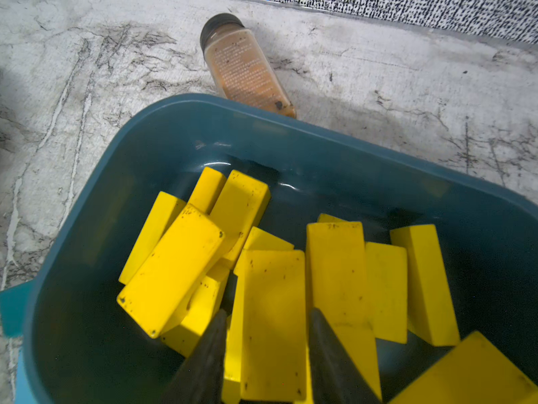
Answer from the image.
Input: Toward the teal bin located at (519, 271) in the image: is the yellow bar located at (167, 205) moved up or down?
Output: down
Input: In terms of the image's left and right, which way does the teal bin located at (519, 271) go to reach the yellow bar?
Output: left
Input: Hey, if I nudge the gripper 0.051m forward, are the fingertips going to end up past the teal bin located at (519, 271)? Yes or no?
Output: yes
